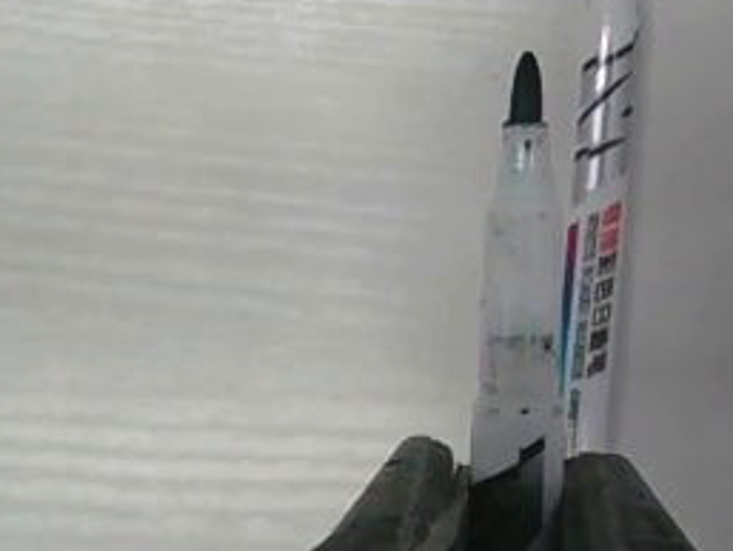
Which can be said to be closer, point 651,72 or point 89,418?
point 651,72

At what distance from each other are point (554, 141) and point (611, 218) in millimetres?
17

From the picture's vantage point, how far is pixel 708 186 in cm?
21.2

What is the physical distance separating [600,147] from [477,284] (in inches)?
1.30

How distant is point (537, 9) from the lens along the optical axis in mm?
211

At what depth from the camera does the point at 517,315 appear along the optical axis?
0.452 feet

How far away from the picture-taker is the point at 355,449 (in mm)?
229

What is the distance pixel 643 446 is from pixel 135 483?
9.4 centimetres

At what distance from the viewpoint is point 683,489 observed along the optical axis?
22.2cm

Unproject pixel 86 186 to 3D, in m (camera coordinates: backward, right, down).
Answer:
(-0.226, -0.048, -0.015)

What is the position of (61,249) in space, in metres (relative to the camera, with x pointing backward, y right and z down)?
(-0.229, -0.053, -0.004)

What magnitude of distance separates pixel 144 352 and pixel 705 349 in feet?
0.334

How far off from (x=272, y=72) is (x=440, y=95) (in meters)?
0.029

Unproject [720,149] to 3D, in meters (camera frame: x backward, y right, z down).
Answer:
(-0.211, 0.062, -0.022)

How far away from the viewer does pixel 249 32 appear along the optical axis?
218 millimetres

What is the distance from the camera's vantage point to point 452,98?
21.5cm

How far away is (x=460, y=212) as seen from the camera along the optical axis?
21.9cm

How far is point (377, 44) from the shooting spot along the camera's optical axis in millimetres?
215

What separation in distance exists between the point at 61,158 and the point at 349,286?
0.180ft
